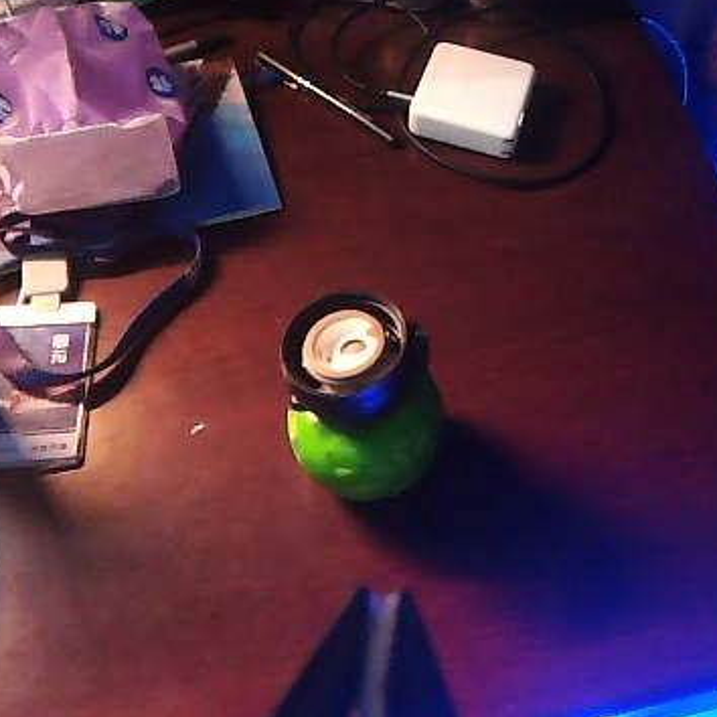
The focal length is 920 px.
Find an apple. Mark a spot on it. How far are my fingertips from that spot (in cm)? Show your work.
Where the fingertips would meet: at (381, 605), depth: about 9.5 cm
Apple: at (369, 440), depth: about 45.6 cm
Ahead = object depth - fingertip depth = 45.6 - 9.5 = 36.1 cm
Right of the fingertips: about -4.1 cm
Down from the fingertips: about 6.3 cm
Distance = sqrt(ahead^2 + right^2 + down^2) = sqrt(36.1^2 + (-4.1)^2 + 6.3^2) = 36.9 cm
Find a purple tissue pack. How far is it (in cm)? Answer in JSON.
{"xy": [77, 104], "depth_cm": 54.5}
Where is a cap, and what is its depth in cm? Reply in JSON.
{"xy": [345, 349], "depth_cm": 43.8}
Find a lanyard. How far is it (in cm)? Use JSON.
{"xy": [29, 387], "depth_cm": 52.7}
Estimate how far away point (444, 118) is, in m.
0.651
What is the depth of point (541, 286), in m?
0.603
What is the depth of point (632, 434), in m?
0.542
